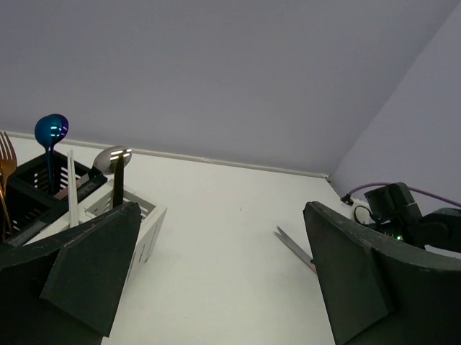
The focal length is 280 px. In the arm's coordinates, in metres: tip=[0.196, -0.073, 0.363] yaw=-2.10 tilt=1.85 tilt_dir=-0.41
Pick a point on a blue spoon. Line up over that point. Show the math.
Blue spoon: pixel (52, 127)
Where the gripper would land: below the picture
Error right in the picture ≈ -0.231 m
Error up in the picture ≈ 0.297 m
Picture right, in the arm's axes = (cos(yaw), sin(yaw)) = (cos(-2.10), sin(-2.10)) = (-0.505, -0.863)
Picture up, in the arm's axes = (-sin(yaw), cos(yaw)) = (0.863, -0.505)
Move = error right · picture right + error up · picture up = -0.231 · (-0.505, -0.863) + 0.297 · (0.863, -0.505) = (0.373, 0.049) m
New position = tip + move = (0.196, -0.073) + (0.373, 0.049) = (0.569, -0.024) m
Distance to move = √(0.373² + 0.049²) = 0.376 m
Lined up before the move (within 0.02 m)? 0.376 ≥ 0.02, so no
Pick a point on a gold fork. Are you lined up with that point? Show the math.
Gold fork: pixel (9, 162)
Where the gripper would land: below the picture
Error right in the picture ≈ -0.245 m
Error up in the picture ≈ 0.213 m
Picture right, in the arm's axes = (cos(yaw), sin(yaw)) = (cos(-2.10), sin(-2.10)) = (-0.505, -0.863)
Picture up, in the arm's axes = (-sin(yaw), cos(yaw)) = (0.863, -0.505)
Move = error right · picture right + error up · picture up = -0.245 · (-0.505, -0.863) + 0.213 · (0.863, -0.505) = (0.308, 0.104) m
New position = tip + move = (0.196, -0.073) + (0.308, 0.104) = (0.504, 0.031) m
Distance to move = √(0.308² + 0.104²) = 0.325 m
Lined up (within 0.02 m)? 0.325 ≥ 0.02, so no
